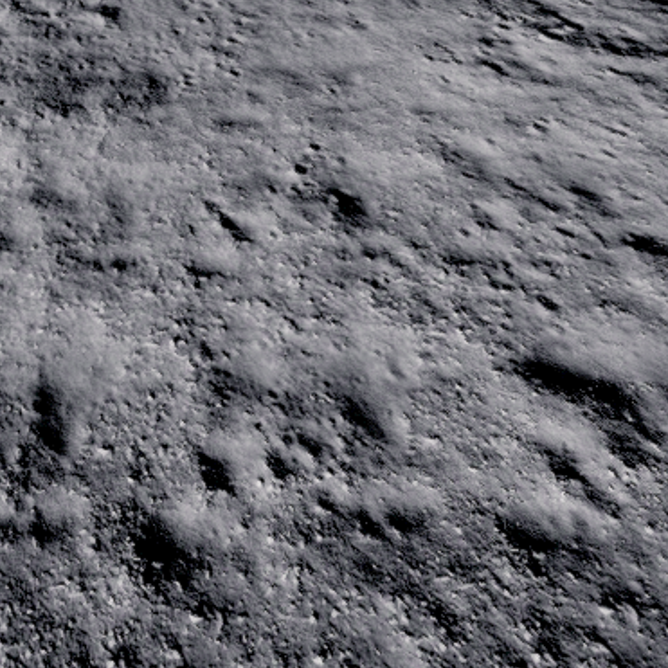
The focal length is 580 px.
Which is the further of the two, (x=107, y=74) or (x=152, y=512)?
(x=107, y=74)

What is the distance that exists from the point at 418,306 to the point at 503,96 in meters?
5.98

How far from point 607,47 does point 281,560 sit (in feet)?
41.9

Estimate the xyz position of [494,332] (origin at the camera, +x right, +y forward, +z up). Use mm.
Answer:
(2240, 8344, 96)

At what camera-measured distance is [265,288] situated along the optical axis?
891 centimetres

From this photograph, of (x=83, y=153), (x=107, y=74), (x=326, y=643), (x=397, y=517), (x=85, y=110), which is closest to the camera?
(x=326, y=643)

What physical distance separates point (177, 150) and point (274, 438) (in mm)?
6479

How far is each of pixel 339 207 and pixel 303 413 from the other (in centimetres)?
393

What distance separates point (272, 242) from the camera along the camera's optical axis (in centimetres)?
948

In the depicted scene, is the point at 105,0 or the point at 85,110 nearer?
the point at 85,110

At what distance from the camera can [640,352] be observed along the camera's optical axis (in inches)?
320

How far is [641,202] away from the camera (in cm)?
980

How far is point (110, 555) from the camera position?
22.2 ft

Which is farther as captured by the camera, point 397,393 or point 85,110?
point 85,110

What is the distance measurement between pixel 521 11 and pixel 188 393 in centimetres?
1258

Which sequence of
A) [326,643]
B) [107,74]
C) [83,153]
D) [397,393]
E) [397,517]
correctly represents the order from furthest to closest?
[107,74] > [83,153] > [397,393] > [397,517] > [326,643]

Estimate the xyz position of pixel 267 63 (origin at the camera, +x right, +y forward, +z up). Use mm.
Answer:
(-1576, 12678, 6386)

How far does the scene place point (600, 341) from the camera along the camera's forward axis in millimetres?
8229

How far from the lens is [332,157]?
10713 millimetres

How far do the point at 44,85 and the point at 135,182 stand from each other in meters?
4.65

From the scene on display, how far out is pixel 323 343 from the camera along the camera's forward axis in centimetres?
832

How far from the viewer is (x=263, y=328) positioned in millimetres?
8487

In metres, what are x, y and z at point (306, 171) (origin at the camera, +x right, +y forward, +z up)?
(-0.52, 10.50, 3.10)
